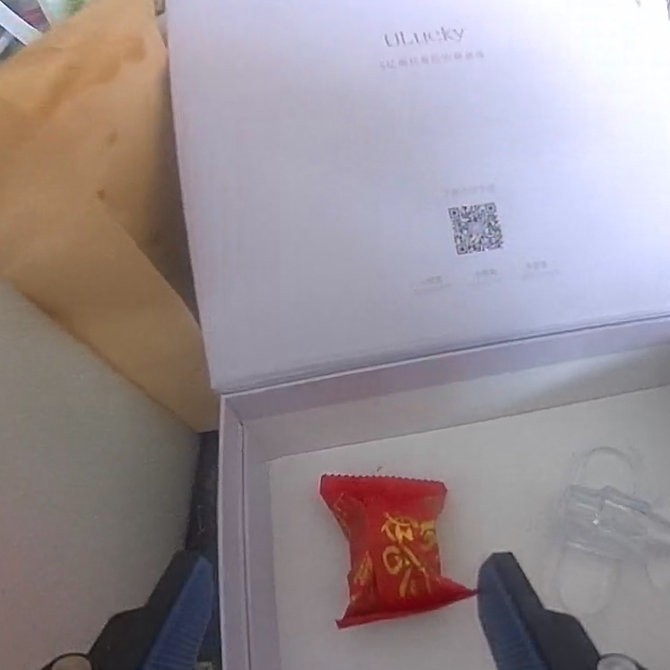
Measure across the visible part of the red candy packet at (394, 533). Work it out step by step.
Real size ≈ 4.9 cm
Endpoints: (386, 476), (406, 616)
Size in the image = √((406 − 386)² + (616 − 476)²) = 141 px
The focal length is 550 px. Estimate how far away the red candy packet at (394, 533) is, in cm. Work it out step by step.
Depth = focal length × real size / size in the image = 550 × 4.9 / 141 = 19.1 cm
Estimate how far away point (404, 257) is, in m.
0.194
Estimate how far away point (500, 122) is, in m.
0.185
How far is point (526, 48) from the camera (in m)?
0.181
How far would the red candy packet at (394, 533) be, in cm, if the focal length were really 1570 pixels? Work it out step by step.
Depth = focal length × real size / size in the image = 1570 × 4.9 / 141 = 54.6 cm
